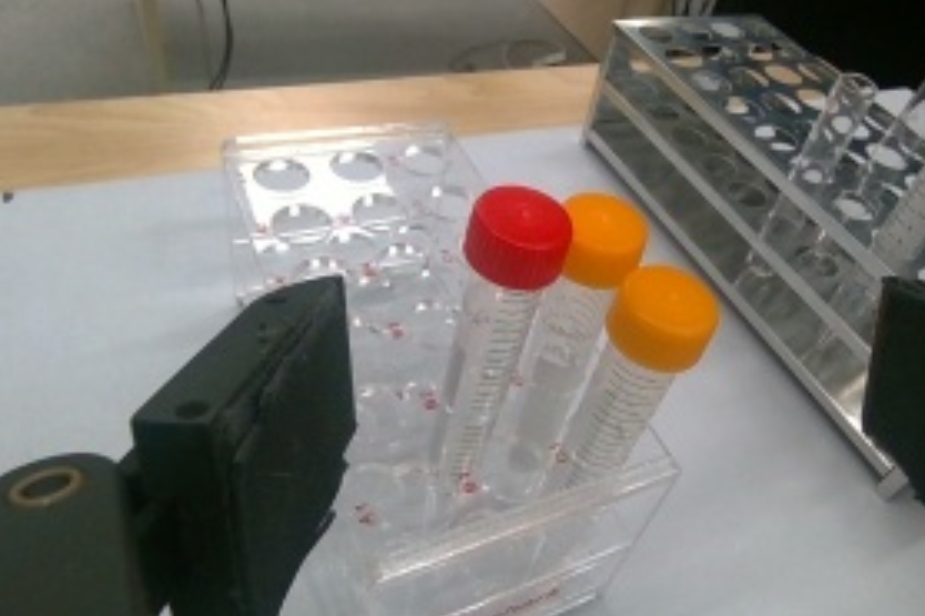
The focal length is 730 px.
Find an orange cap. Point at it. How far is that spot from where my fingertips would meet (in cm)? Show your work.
Where the fingertips would meet: pixel (599, 322), depth: about 11.2 cm
Orange cap: pixel (660, 324), depth: about 13.9 cm
Forward = object depth - fingertip depth = 13.9 - 11.2 = 2.7 cm
Right of the fingertips: about 1.4 cm
Down from the fingertips: about 0.1 cm
Total distance = sqrt(forward^2 + right^2 + down^2) = sqrt(2.7^2 + 1.4^2 + 0.1^2) = 3.0 cm
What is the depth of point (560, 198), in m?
0.37
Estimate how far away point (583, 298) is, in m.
0.16
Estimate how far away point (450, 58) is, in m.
1.94
